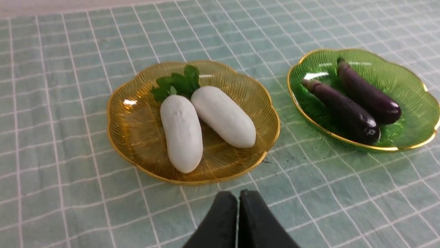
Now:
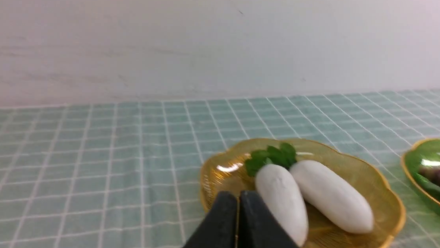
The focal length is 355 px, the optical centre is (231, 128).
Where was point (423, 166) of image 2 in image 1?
[305, 79]
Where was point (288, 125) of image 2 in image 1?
[195, 37]
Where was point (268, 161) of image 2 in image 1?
[171, 90]
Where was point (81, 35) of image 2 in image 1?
out of view
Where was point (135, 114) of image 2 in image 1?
[33, 33]
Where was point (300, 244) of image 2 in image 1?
[195, 167]
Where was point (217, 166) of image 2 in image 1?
[125, 97]
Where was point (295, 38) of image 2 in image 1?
out of view
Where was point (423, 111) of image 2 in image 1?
[322, 10]
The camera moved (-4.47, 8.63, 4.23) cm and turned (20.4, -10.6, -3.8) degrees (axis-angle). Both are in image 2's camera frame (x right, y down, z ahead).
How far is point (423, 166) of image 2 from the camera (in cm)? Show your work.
Match in image 1: (305, 79)
Lens distortion: small
Without the rotation = (305, 79) rotated by (-20.4, 10.6, 3.8) degrees = (379, 216)
Shift in y = 216 − 166 = 50 px
Pixels from centre = 216 − 128 = 88 px
Depth = (focal length × move down − pixels from centre × move ahead) / shift = (355 × 8.63 − 88 × 4.23) / 50 = (3063.65 − 372.24) / 50 = 2691.41 / 50 = 53.8 cm
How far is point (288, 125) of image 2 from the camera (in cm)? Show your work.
Match in image 1: (195, 37)
Lens distortion: small
Without the rotation = (195, 37) rotated by (-20.4, 10.6, 3.8) degrees = (263, 166)
Shift in y = 166 − 125 = 41 px
Pixels from centre = 166 − 128 = 38 px
Depth = (focal length × move down − pixels from centre × move ahead) / shift = (355 × 8.63 − 38 × 4.23) / 41 = (3063.65 − 160.74) / 41 = 2902.91 / 41 = 70.8 cm
